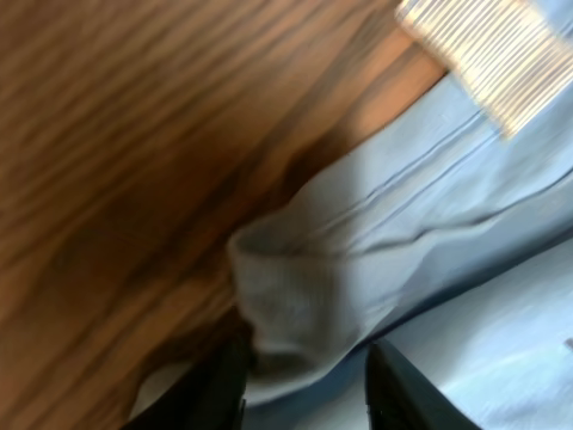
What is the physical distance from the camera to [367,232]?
4.39 inches

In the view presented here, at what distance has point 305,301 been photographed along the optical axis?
115 millimetres

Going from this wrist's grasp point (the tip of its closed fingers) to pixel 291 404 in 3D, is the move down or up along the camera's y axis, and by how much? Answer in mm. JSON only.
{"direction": "down", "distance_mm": 27}

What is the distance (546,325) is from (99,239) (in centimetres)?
14.1

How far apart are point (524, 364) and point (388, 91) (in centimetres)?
10.2

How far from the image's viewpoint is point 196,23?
0.10 m

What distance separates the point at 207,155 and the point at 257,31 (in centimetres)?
3.5

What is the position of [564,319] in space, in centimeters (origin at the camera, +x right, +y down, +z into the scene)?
(9.1, 3.4, 12.0)

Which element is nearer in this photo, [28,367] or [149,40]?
[149,40]

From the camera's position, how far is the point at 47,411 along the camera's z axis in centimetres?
12.7

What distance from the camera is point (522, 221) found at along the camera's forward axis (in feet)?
0.37

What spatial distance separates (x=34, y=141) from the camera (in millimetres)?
106

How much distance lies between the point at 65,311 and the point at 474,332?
127 mm

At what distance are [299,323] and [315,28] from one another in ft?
0.27

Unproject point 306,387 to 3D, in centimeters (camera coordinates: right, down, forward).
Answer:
(0.6, 5.5, 12.2)

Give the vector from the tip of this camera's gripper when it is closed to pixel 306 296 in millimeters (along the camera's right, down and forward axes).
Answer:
(1, -10, 20)

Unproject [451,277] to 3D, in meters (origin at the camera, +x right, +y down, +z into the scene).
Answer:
(0.052, 0.020, 0.118)

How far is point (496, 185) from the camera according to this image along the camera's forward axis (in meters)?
0.11

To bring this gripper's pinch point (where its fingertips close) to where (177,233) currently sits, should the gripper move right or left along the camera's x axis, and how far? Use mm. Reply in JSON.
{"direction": "left", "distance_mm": 36}

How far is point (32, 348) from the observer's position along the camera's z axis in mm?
121

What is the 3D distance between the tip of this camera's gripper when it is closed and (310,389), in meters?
0.04

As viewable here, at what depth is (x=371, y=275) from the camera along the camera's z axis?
0.375ft

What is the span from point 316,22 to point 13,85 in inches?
3.13

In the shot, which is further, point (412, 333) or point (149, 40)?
point (412, 333)
